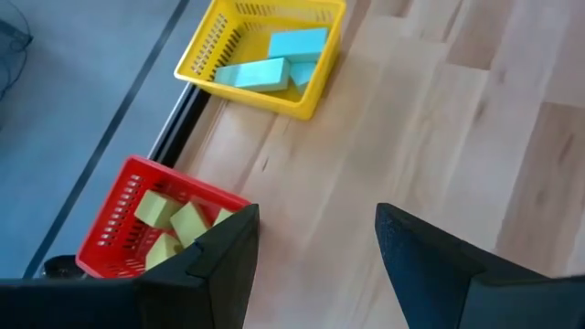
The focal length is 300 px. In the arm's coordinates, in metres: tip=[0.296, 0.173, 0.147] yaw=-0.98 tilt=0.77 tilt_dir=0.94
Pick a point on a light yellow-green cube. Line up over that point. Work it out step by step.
Light yellow-green cube: pixel (167, 247)
Going straight down, the gripper lands at: (367, 252)
Error right in the image ≈ -0.169 m
Error up in the image ≈ 0.006 m
Image right, in the arm's axes = (cos(yaw), sin(yaw)) = (cos(-0.98), sin(-0.98)) = (0.557, -0.830)
Image up, in the arm's axes = (-sin(yaw), cos(yaw)) = (0.830, 0.557)
Move = error right * image right + error up * image up = -0.169 * (0.557, -0.830) + 0.006 * (0.830, 0.557) = (-0.089, 0.144) m
New position = tip + move = (0.296, 0.173) + (-0.089, 0.144) = (0.207, 0.317) m
Length of the move = sqrt((-0.089)^2 + 0.144^2) = 0.169 m
Lined up before the move (within 0.02 m)? 0.169 >= 0.02, so no
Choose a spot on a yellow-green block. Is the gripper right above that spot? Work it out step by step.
Yellow-green block: pixel (159, 206)
Going straight down, the gripper lands at: (367, 252)
Error right in the image ≈ -0.193 m
Error up in the image ≈ 0.046 m
Image right, in the arm's axes = (cos(yaw), sin(yaw)) = (cos(-0.98), sin(-0.98)) = (0.557, -0.830)
Image up, in the arm's axes = (-sin(yaw), cos(yaw)) = (0.830, 0.557)
Move = error right * image right + error up * image up = -0.193 * (0.557, -0.830) + 0.046 * (0.830, 0.557) = (-0.069, 0.186) m
New position = tip + move = (0.296, 0.173) + (-0.069, 0.186) = (0.227, 0.359) m
Length of the move = sqrt((-0.069)^2 + 0.186^2) = 0.198 m
Lined up (within 0.02 m)? 0.198 >= 0.02, so no
